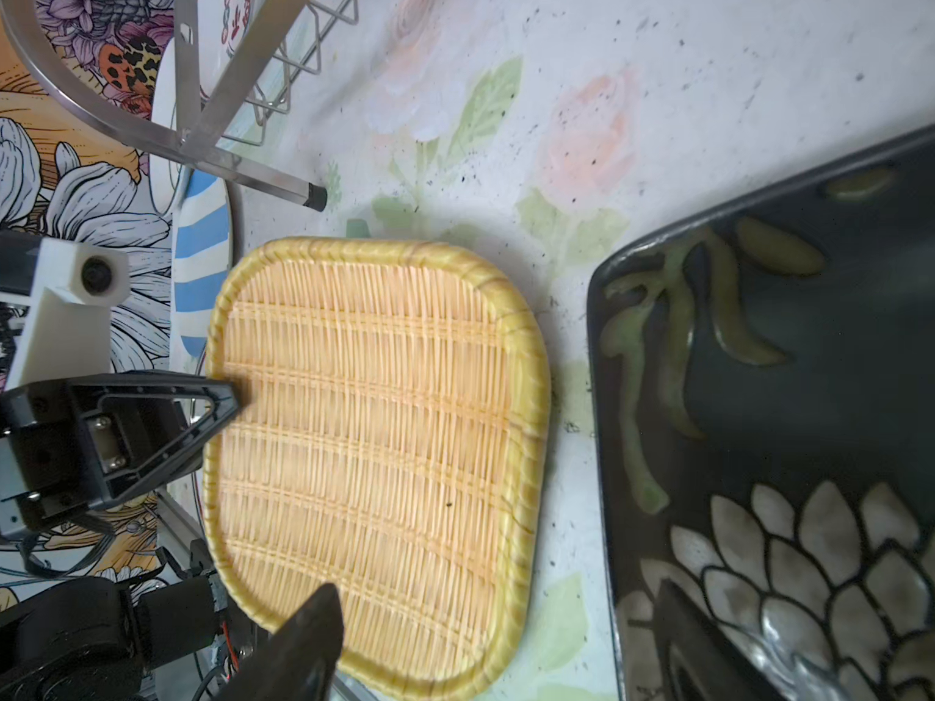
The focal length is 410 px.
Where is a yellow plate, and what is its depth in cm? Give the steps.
Pixel: (379, 427)
Edge pixels: (364, 682), (384, 240)
Apparent size = √((384 − 364)² + (682 − 240)²) = 442 px
Actual size ≈ 20.5 cm
Distance = focal length × actual size ÷ apparent size = 410 × 20.5 ÷ 442 = 19.0 cm
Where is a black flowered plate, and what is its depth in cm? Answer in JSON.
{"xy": [873, 394], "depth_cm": 10.2}
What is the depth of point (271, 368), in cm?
23.2
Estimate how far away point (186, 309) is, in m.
0.49
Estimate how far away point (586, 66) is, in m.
0.16
